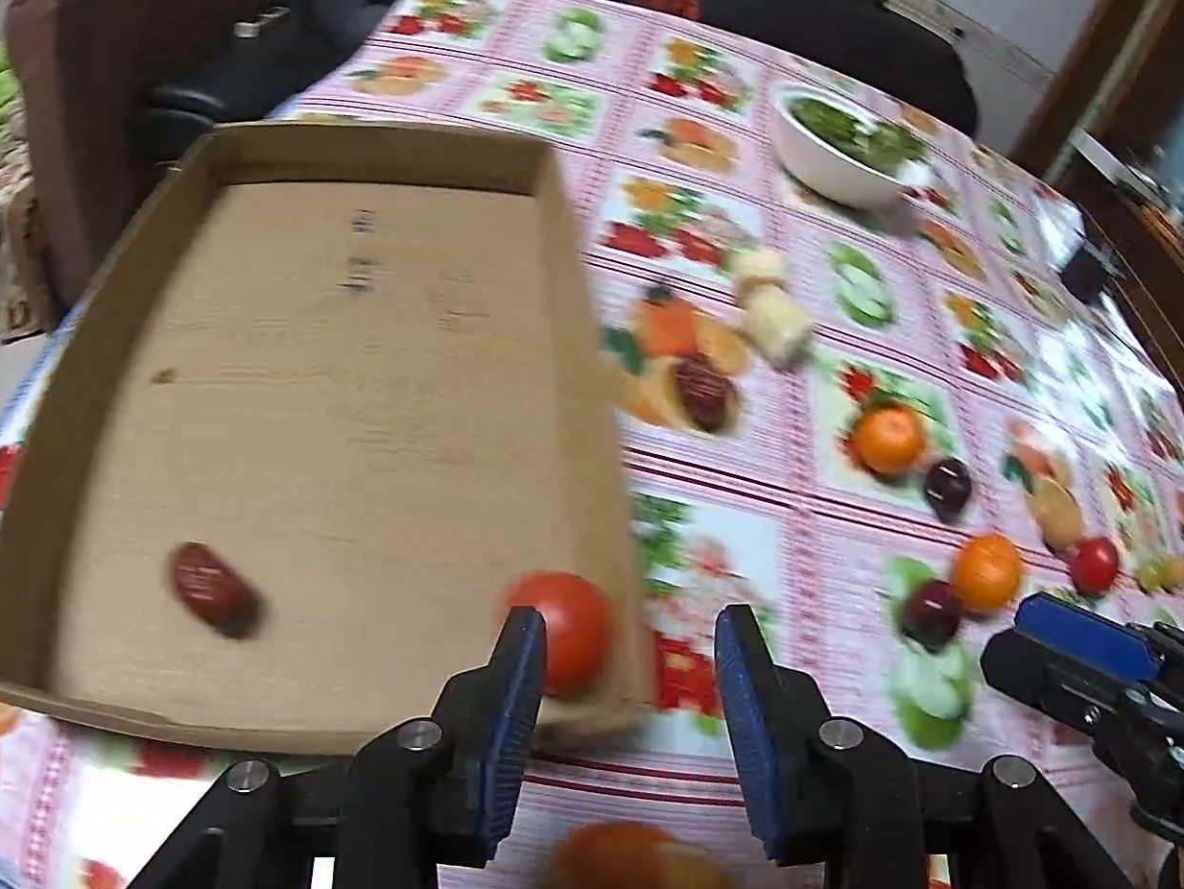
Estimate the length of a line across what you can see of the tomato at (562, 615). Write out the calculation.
Physical size ≈ 3.8 cm
Edges: (542, 570), (595, 688)
Size in the image = √((595 - 542)² + (688 - 570)²) = 129 px
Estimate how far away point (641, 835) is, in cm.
15.4
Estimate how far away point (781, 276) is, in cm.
29.3
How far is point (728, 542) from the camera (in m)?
0.225
